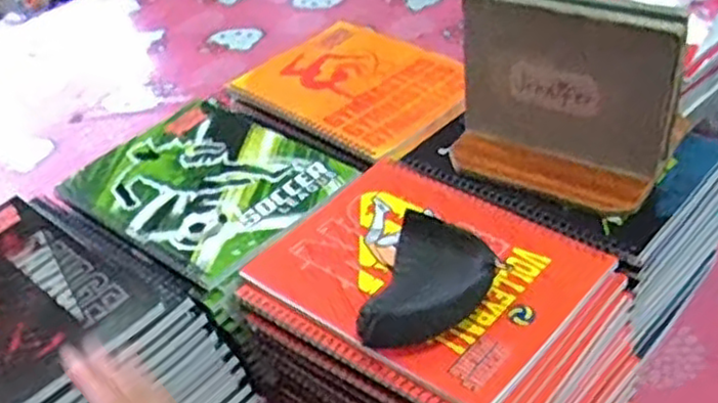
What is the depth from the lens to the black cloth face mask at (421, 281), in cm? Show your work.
Opposite edges: (433, 216), (372, 349)
Actual span parallel to the image plane: about 8.8 cm
Span in the image = sqrt((433 - 372)^2 + (349 - 216)^2) = 146 px
Focal length: about 740 px
Depth = focal length * actual span / span in the image = 740 * 8.8 / 146 = 44.6 cm
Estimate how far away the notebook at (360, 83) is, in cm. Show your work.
Opposite edges: (228, 86), (464, 110)
Actual span parallel to the image plane: about 20.9 cm
Span in the image = sqrt((464 - 228)^2 + (110 - 86)^2) = 237 px
Depth = focal length * actual span / span in the image = 740 * 20.9 / 237 = 65.3 cm
